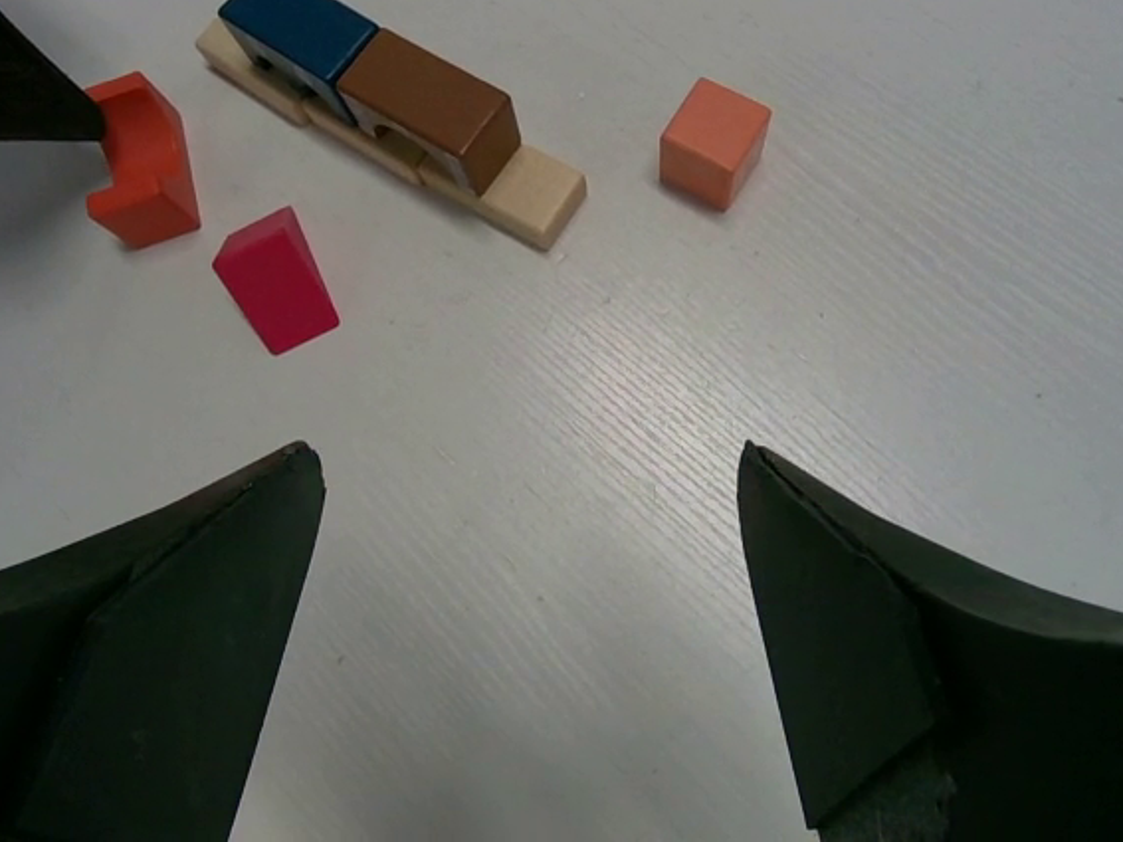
The red-orange block seen at (712, 139) is the target; the vertical direction the red block seen at (268, 268) needs to travel in the image is up.
If the robot picked up the blue block seen at (298, 30), it would carry it to the red-orange block seen at (712, 139) by moving it to the right in the frame.
To reach the red block seen at (268, 268), the red-orange block seen at (712, 139) would have to move horizontally in the image, toward the left.
